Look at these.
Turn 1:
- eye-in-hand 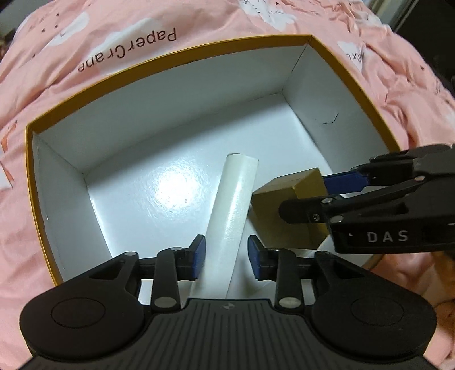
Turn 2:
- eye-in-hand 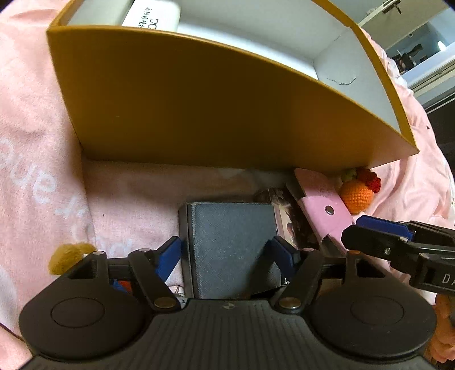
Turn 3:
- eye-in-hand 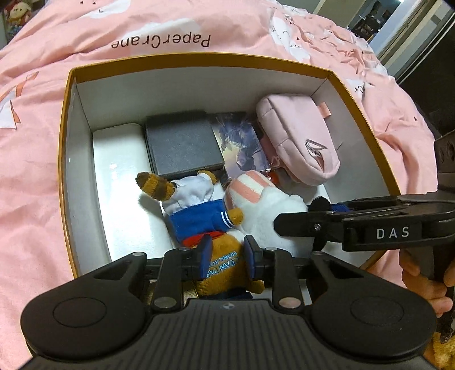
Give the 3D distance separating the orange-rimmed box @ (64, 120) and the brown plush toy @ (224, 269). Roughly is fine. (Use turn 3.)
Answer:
143 mm.
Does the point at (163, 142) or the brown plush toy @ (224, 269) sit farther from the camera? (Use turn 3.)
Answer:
The point at (163, 142).
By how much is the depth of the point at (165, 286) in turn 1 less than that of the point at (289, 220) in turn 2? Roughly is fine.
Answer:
111 mm.
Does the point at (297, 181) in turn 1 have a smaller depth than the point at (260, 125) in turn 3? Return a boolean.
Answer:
True
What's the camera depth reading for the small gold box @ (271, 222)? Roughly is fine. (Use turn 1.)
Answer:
189 mm.
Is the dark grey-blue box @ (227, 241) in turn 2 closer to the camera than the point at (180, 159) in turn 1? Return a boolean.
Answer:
True
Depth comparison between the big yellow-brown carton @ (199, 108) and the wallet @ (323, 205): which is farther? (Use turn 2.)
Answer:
The wallet.
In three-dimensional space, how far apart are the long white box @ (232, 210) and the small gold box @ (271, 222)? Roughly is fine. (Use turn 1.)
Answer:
51 mm.
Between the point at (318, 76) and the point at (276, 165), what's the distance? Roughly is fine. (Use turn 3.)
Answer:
133 mm.
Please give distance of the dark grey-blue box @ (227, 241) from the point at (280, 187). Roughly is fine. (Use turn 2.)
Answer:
90 mm.
